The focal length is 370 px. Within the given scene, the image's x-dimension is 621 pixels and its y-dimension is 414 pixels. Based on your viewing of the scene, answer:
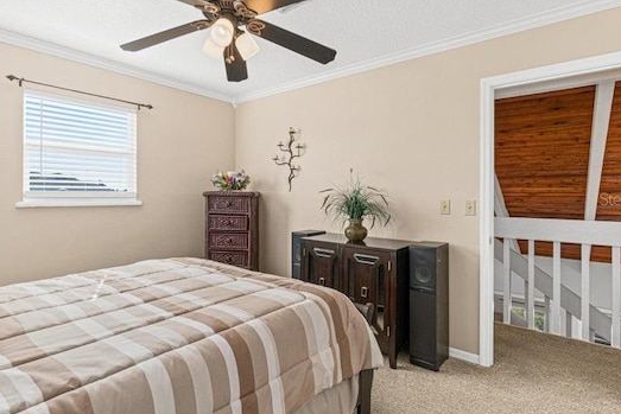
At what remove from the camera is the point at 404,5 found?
2.40 m

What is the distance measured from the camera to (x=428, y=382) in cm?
258

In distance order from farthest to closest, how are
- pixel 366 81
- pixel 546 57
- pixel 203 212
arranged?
pixel 203 212, pixel 366 81, pixel 546 57

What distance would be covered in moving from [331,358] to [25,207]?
2.76 meters

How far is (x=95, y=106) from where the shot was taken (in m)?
3.32

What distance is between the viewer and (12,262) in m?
2.83

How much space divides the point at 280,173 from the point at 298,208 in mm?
457

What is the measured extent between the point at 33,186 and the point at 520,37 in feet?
13.0

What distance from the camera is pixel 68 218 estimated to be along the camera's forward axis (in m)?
3.15

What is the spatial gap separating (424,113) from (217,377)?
2.65 metres

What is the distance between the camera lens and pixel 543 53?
2606 millimetres

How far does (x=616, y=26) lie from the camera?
2.37 m

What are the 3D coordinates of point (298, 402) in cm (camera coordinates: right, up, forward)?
(-5, -78, 149)

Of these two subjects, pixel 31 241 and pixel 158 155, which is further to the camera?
pixel 158 155

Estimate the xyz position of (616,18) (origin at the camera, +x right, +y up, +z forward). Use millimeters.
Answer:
(1908, 1181, 2364)

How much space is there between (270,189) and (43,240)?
2211 mm

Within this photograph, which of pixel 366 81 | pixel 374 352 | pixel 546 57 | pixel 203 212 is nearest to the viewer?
pixel 374 352

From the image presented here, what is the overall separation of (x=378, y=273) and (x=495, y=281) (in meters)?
2.81

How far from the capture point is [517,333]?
350 centimetres

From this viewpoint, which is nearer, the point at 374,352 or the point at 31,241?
the point at 374,352

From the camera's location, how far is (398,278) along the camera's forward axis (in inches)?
109

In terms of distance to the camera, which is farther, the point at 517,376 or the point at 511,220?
the point at 511,220

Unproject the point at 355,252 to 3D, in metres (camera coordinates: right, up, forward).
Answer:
(0.35, -0.36, 2.95)
